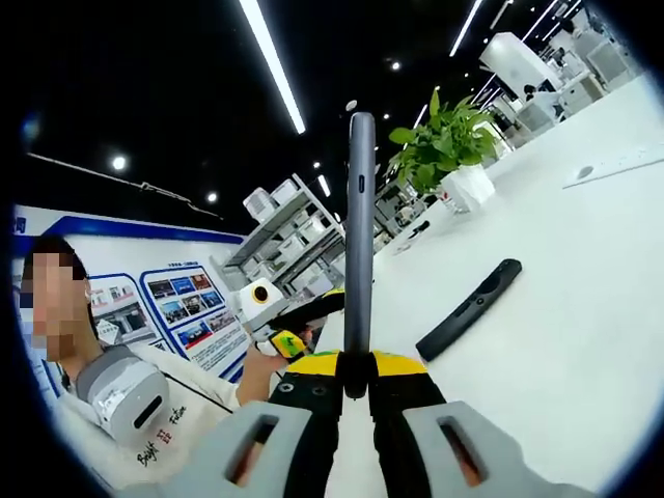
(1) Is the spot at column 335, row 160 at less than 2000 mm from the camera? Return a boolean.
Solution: false
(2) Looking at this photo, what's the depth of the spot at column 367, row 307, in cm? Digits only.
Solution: 10.1
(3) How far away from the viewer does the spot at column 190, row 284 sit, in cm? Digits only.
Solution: 174.1
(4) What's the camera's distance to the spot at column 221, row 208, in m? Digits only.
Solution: 3.177
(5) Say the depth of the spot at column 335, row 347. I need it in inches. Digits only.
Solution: 18.4
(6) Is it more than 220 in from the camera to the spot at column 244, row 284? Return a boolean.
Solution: false
